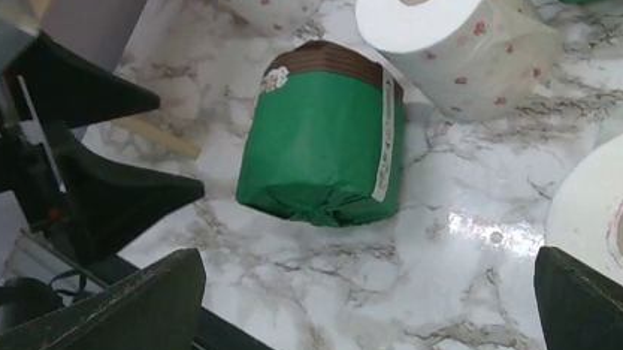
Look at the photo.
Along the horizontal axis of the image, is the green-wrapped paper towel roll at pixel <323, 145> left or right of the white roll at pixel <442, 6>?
left
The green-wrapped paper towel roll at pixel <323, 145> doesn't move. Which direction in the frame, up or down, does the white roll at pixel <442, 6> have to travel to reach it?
down
